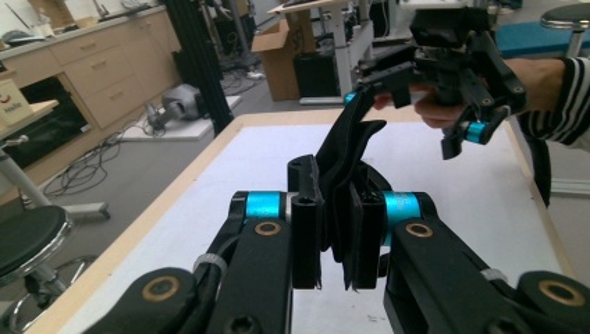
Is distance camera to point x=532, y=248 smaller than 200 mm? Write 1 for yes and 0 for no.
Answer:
0
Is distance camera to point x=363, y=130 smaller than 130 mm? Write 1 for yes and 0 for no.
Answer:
1
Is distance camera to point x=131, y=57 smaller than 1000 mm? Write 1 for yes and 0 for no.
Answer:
0
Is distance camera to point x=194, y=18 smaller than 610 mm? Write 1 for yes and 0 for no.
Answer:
0
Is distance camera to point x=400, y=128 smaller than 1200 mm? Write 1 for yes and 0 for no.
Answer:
1
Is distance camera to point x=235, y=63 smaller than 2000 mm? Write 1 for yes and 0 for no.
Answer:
0
